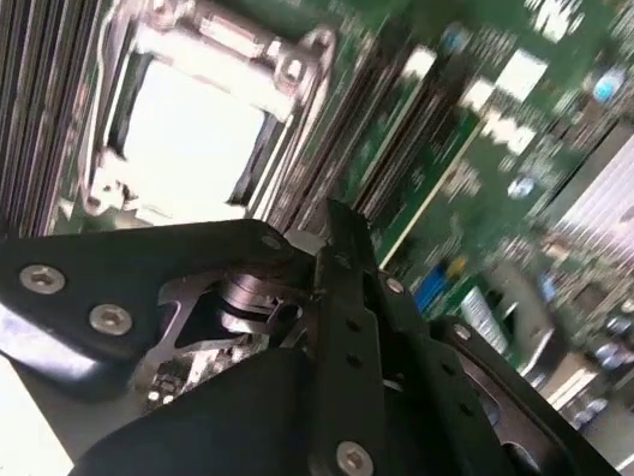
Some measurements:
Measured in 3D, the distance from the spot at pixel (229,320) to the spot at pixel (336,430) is 0.05 m.
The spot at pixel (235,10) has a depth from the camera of 0.16 m.
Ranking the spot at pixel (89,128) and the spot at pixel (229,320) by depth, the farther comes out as the spot at pixel (89,128).
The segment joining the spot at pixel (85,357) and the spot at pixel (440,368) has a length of 0.07 m.
